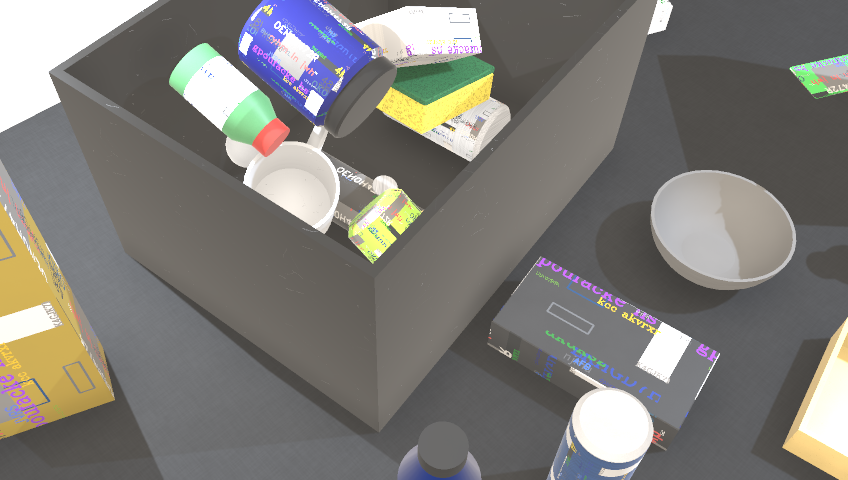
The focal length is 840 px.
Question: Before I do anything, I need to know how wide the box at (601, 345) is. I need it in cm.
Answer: 9.1 centimetres

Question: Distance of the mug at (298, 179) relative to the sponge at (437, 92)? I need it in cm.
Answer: 14.8 centimetres

